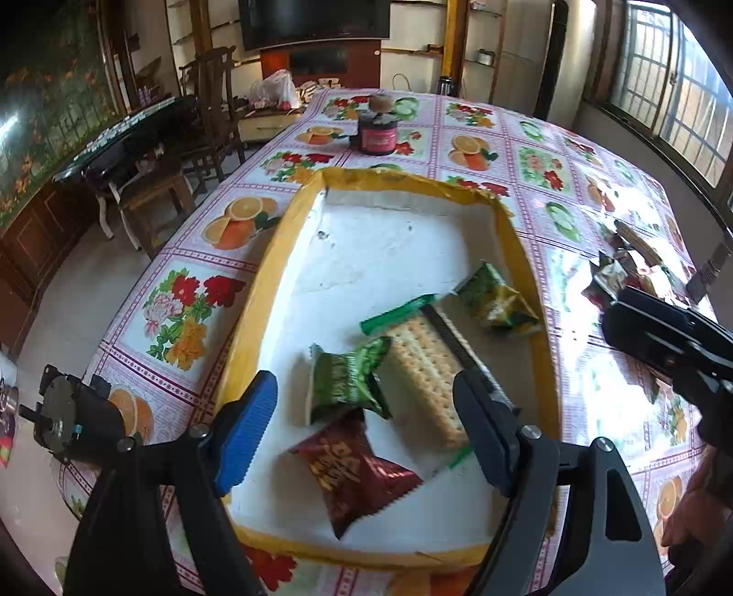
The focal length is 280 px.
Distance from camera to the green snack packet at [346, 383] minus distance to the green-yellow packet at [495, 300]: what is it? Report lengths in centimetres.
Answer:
-3.1 cm
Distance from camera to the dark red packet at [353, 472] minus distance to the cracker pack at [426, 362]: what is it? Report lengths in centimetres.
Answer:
-5.1 cm
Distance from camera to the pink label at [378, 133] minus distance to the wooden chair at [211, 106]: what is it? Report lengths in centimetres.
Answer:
-67.1 cm
